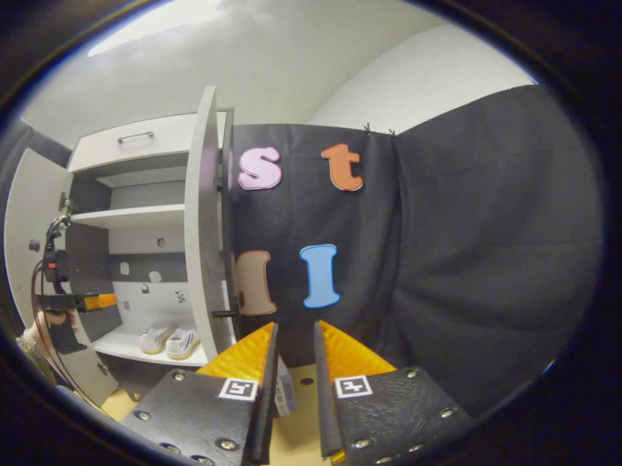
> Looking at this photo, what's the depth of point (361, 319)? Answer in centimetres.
90.4 cm
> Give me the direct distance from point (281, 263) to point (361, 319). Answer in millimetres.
497 mm
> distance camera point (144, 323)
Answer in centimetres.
53.9 cm
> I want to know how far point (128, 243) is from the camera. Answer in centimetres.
57.1 cm
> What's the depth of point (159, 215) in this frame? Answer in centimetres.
46.6 cm
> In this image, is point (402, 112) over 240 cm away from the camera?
No
